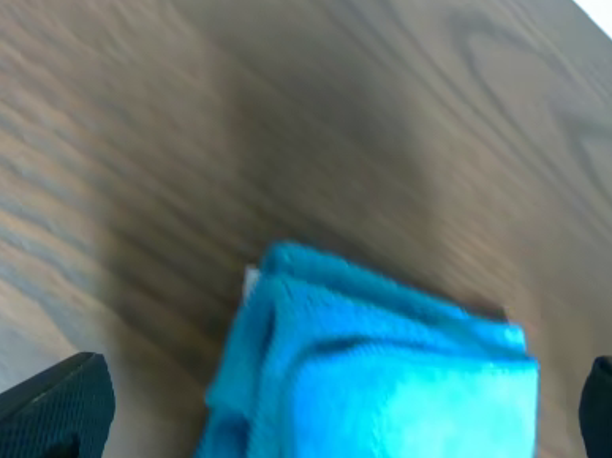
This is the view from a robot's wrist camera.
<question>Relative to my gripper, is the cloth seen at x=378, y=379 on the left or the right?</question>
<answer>right</answer>
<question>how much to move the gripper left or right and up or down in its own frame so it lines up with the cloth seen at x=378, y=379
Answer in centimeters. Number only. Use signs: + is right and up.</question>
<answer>1.4, -7.3</answer>
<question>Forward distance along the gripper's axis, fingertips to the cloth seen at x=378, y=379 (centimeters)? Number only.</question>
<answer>7.2</answer>
